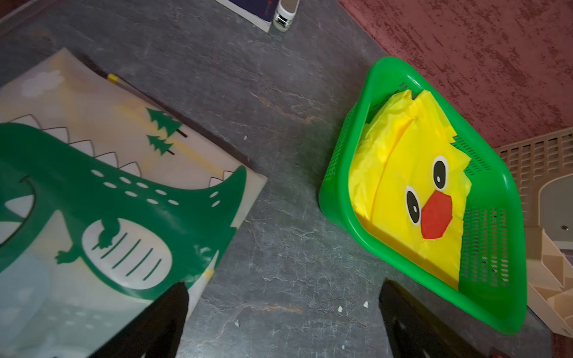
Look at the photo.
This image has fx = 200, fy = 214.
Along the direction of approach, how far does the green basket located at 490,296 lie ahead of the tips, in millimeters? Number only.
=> 146
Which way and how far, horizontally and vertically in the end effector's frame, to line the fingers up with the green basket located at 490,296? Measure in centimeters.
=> right by 33.5 and down by 22.0
